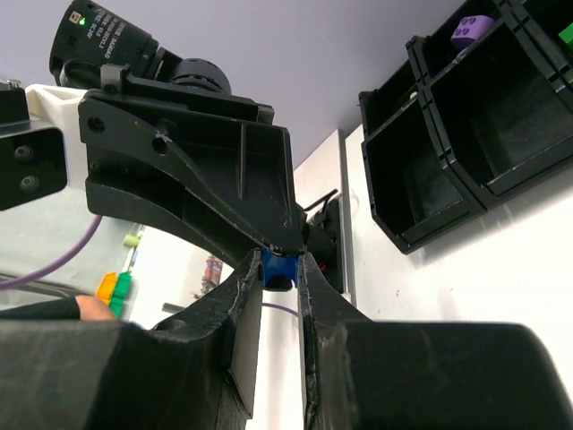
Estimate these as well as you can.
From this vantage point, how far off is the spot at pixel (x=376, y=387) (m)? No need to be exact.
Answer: 0.03
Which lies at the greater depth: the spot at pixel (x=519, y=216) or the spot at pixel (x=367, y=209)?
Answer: spot at pixel (x=367, y=209)
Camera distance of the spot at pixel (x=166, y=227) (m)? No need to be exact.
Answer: 0.18
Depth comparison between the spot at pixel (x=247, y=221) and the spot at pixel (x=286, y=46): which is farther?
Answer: spot at pixel (x=286, y=46)
